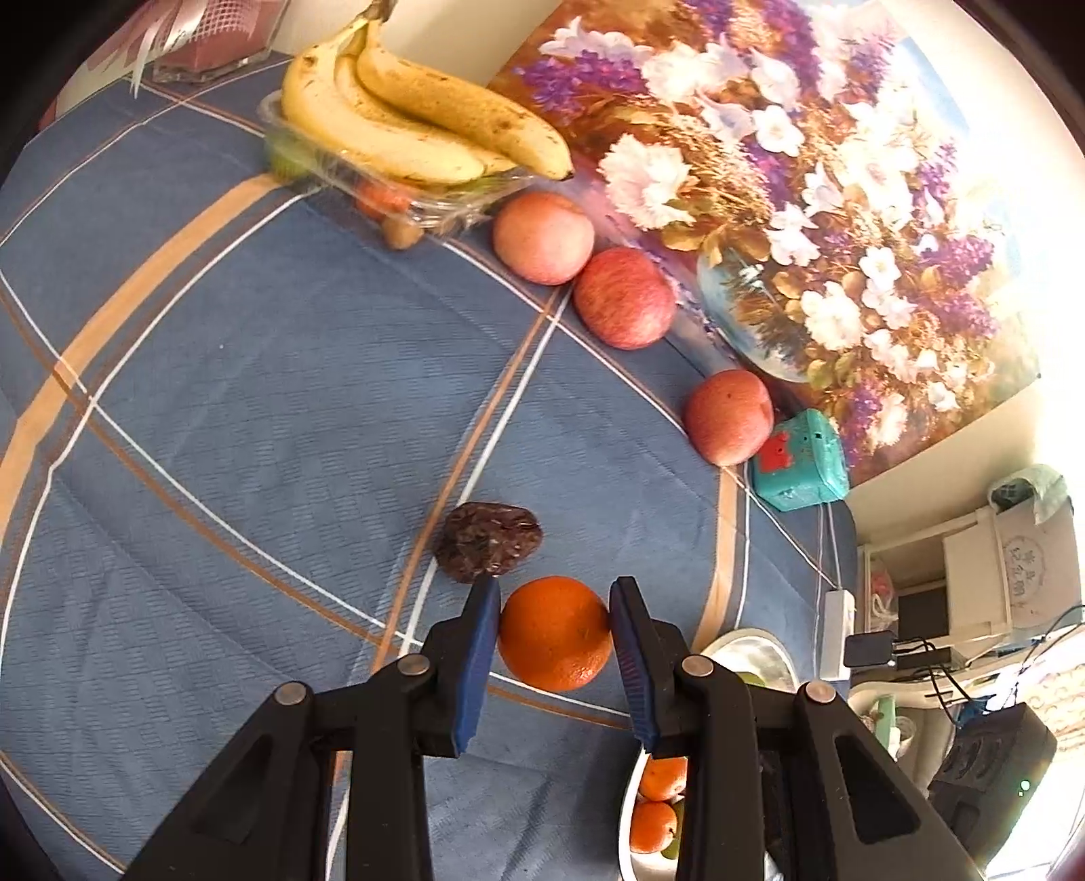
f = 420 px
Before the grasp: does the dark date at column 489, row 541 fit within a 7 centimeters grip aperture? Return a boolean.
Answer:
True
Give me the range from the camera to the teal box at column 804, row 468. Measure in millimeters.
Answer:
334
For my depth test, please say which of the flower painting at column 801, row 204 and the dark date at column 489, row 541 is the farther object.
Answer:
flower painting
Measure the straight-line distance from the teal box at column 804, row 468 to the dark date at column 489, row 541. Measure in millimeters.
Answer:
307
